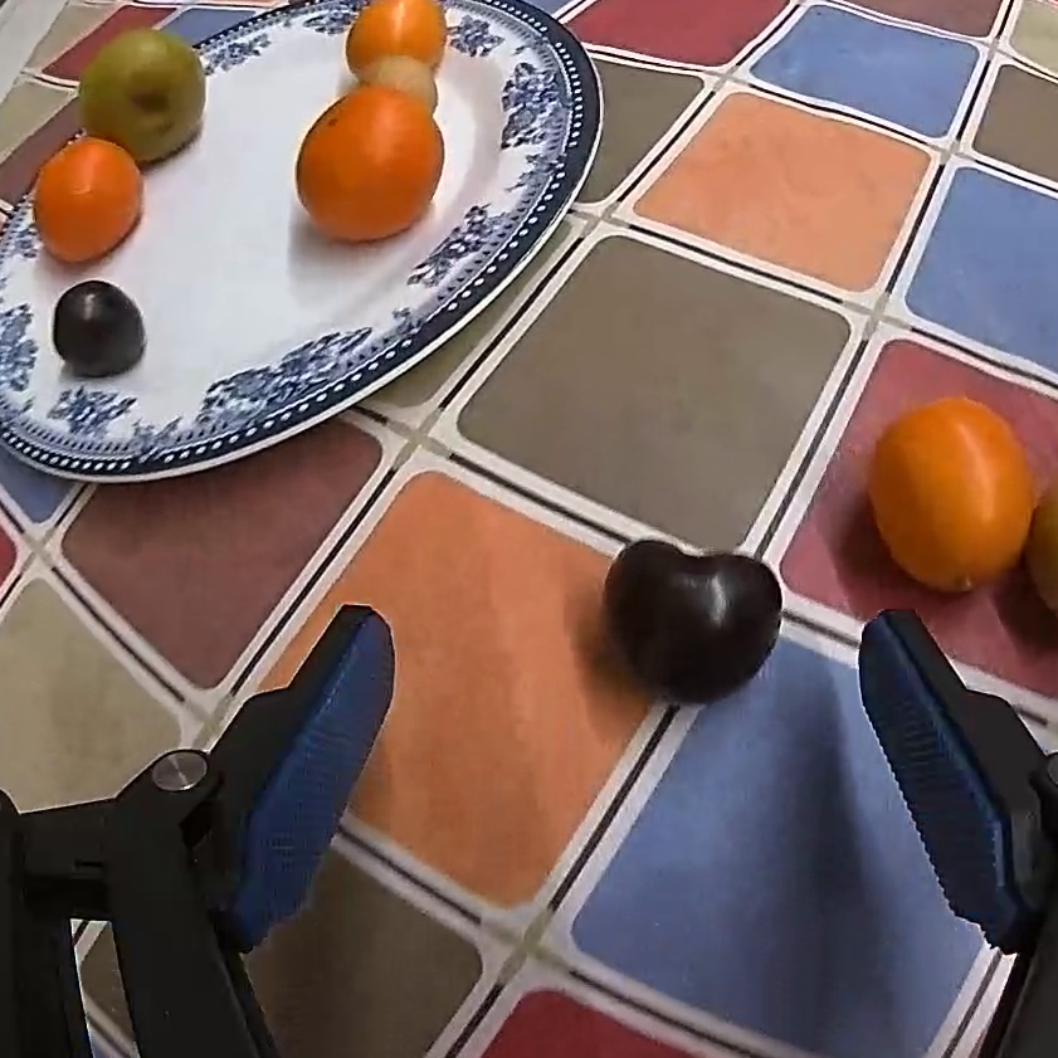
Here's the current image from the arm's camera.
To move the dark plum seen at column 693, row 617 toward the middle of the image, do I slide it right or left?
left
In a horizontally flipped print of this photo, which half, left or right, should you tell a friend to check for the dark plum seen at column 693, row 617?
left
